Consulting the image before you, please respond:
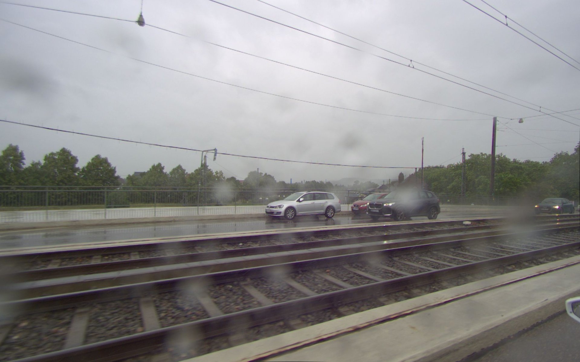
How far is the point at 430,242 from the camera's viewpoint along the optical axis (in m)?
7.17

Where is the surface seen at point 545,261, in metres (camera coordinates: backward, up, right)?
(-5.36, -1.36, 4.56)

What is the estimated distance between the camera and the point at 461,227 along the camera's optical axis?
1054 cm

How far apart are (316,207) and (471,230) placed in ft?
27.8

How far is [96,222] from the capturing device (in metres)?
12.9

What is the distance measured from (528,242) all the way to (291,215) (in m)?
9.84

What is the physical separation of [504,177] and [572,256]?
5436 cm

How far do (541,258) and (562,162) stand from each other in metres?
84.3

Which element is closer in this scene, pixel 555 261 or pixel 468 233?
pixel 555 261

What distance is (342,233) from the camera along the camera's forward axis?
9296 millimetres

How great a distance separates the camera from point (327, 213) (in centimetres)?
1700

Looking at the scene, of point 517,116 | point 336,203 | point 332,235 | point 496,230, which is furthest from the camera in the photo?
point 517,116

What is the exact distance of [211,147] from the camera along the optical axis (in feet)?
60.8

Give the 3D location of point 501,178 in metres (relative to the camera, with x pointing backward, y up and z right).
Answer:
(-50.61, 0.78, 35.65)

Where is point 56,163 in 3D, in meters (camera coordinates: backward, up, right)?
(-60.73, 3.80, -48.23)

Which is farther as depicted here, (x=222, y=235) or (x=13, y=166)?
(x=13, y=166)

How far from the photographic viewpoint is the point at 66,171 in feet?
199

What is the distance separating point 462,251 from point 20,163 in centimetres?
7282

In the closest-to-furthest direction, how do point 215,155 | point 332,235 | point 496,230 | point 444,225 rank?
point 332,235
point 496,230
point 444,225
point 215,155

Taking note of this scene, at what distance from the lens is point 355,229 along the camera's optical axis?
32.3 feet

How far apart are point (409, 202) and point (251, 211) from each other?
840cm

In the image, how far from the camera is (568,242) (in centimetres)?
761
